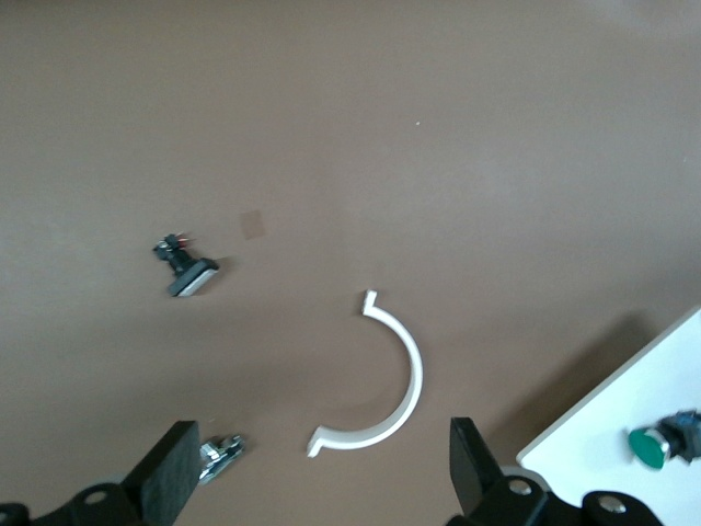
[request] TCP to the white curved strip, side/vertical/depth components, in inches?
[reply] Expressed in the hand's own frame, the displacement to the white curved strip is 0.8 inches left, 6.1 inches down and 11.7 inches forward.
